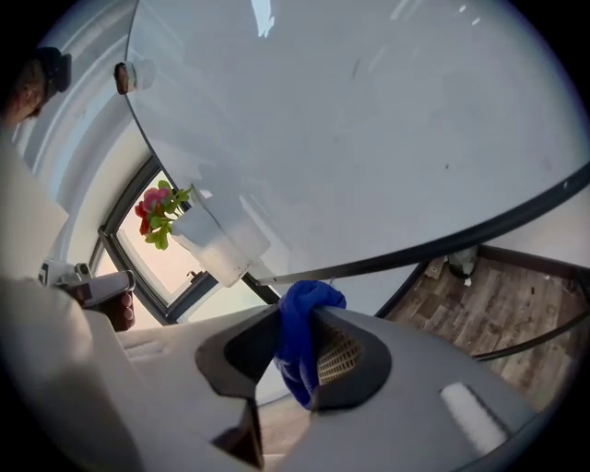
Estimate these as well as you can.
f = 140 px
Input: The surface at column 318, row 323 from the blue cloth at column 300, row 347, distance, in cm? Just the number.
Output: 2.6
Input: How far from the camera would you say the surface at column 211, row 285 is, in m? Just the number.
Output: 0.849
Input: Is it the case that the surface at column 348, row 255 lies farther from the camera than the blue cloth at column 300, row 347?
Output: Yep
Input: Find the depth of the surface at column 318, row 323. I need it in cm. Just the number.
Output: 8.8
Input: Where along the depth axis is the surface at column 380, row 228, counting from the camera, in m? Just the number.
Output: 0.108
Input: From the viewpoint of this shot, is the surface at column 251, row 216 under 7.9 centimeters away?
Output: Nope
